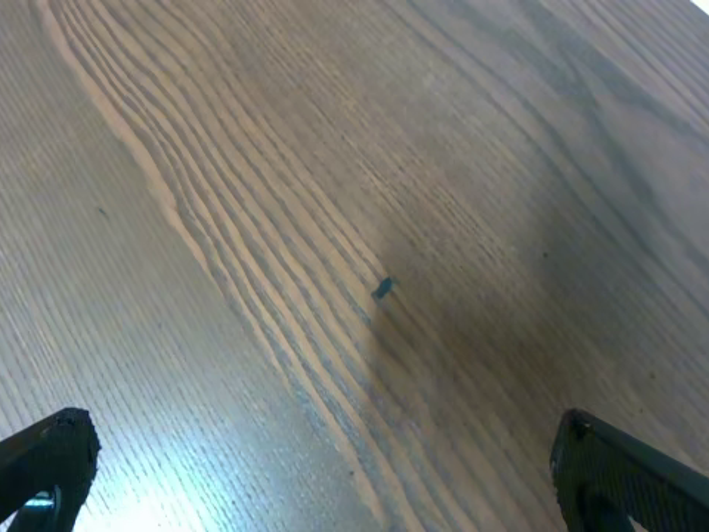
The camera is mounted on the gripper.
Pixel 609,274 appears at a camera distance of 11.1 inches.
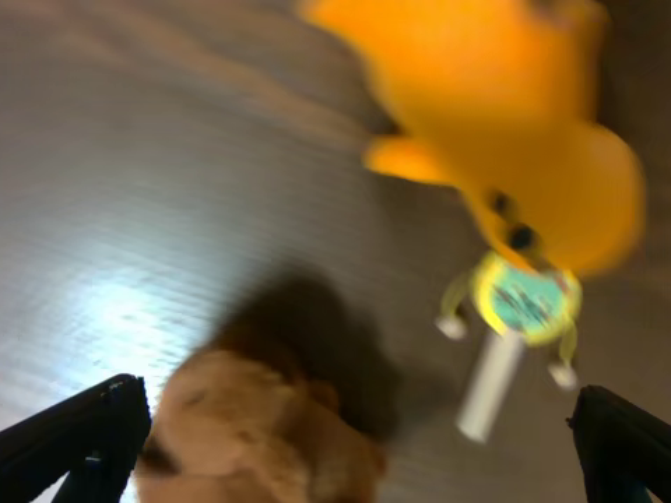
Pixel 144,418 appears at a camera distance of 4.0 inches.
